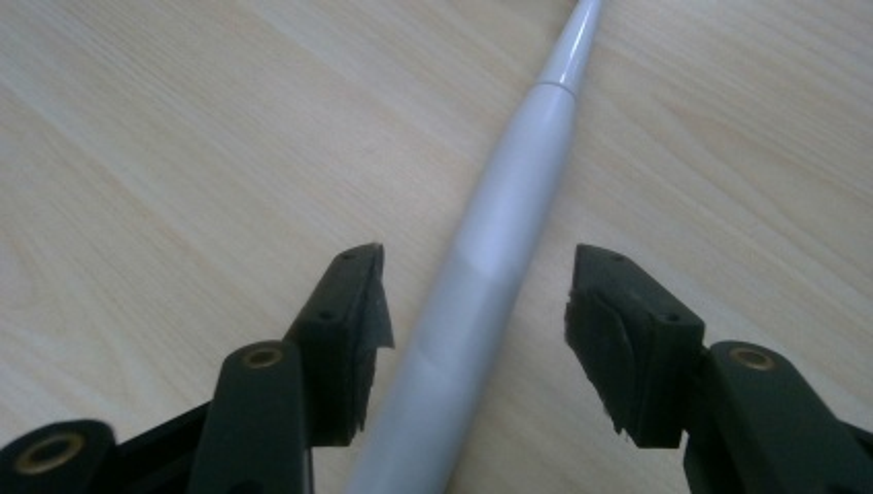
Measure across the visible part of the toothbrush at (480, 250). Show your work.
Real size ≈ 2.4 cm
Edge pixels: (455, 239), (525, 269)
Size in the image = sqrt((525 - 455)^2 + (269 - 239)^2) = 76 px
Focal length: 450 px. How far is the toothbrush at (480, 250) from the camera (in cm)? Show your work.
Depth = focal length * real size / size in the image = 450 * 2.4 / 76 = 14.2 cm
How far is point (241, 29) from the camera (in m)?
0.18
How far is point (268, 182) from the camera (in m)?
0.16
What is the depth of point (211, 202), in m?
0.16
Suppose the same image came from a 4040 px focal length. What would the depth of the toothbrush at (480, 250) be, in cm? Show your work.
Depth = focal length * real size / size in the image = 4040 * 2.4 / 76 = 127.6 cm
